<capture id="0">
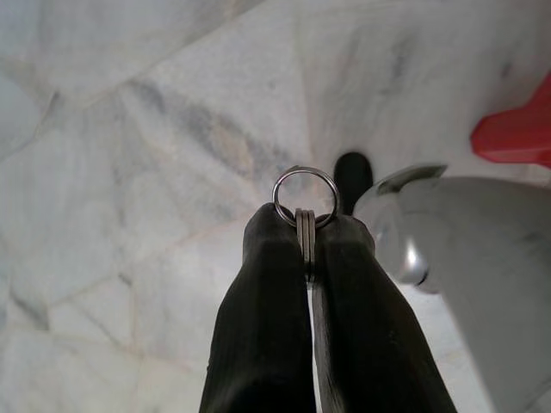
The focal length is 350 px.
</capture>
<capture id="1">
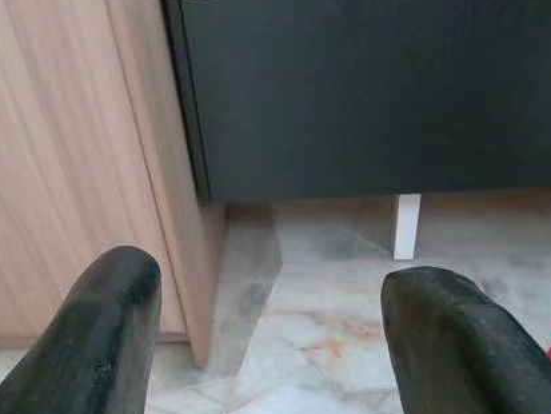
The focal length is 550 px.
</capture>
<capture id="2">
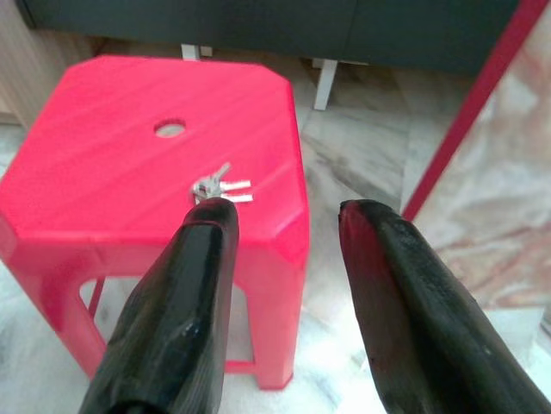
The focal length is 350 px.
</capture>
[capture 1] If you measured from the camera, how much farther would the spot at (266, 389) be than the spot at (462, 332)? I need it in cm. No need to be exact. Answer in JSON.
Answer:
{"estimate_cm": 77}
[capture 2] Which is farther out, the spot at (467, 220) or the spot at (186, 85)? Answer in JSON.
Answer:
{"estimate": "spot at (186, 85)"}
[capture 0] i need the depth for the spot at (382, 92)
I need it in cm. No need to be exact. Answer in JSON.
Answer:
{"estimate_cm": 60}
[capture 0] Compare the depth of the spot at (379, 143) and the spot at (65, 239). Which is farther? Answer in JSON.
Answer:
{"estimate": "spot at (65, 239)"}
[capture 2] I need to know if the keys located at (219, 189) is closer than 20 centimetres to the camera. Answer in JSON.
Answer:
{"estimate": false}
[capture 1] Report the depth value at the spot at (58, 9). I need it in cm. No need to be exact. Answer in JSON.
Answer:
{"estimate_cm": 57}
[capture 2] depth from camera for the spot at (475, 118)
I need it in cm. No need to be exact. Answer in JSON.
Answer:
{"estimate_cm": 21}
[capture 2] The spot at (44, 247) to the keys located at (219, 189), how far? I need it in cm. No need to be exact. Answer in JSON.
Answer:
{"estimate_cm": 14}
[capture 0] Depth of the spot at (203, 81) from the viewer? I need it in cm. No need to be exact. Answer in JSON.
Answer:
{"estimate_cm": 64}
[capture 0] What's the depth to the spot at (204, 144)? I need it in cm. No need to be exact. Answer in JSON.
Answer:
{"estimate_cm": 66}
